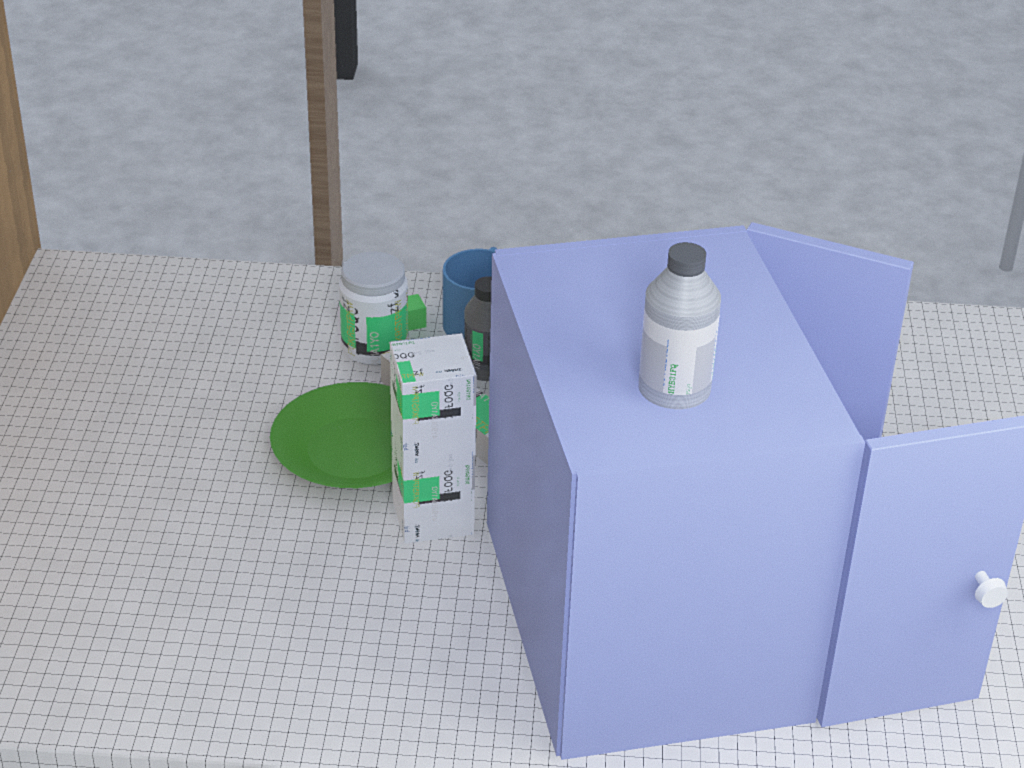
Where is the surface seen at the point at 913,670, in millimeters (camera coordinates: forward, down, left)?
(1695, 256, -358)

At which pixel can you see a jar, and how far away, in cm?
(372, 305), 207.0 cm

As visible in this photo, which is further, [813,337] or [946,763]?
[813,337]

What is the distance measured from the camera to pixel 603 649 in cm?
160.2

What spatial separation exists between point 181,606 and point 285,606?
0.326 feet

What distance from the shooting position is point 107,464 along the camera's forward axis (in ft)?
6.500

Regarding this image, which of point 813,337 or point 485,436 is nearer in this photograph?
point 813,337

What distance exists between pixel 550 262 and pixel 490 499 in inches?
11.29

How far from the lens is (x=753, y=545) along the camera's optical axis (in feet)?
5.131

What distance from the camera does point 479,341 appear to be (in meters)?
2.077

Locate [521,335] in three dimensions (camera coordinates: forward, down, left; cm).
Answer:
(162.6, -4.2, -0.8)

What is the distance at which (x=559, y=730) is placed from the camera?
1661 mm

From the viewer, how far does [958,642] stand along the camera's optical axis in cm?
168.8

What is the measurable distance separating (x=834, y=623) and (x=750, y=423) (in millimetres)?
224

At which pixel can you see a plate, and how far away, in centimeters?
(337, 435), 202.1 centimeters

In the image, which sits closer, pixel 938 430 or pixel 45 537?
pixel 938 430

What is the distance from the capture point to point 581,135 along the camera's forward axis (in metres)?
4.196

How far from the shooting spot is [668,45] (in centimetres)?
454.2

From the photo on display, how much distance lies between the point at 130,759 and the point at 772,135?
2844 millimetres
